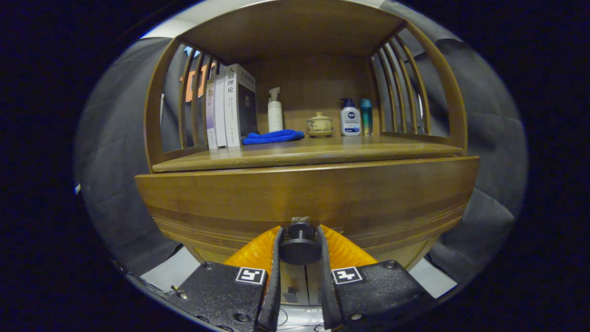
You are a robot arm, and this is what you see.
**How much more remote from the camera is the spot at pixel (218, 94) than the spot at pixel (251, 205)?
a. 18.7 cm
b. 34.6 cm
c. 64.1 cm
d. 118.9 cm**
a

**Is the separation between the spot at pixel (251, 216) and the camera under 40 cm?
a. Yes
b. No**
a

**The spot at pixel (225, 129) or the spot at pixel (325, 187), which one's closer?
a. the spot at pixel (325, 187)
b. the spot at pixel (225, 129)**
a

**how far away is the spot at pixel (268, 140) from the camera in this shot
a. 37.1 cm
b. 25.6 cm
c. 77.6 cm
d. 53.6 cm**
a

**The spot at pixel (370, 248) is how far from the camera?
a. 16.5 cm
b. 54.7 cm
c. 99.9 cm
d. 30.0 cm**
a

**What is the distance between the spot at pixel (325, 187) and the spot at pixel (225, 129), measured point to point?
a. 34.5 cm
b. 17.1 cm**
a

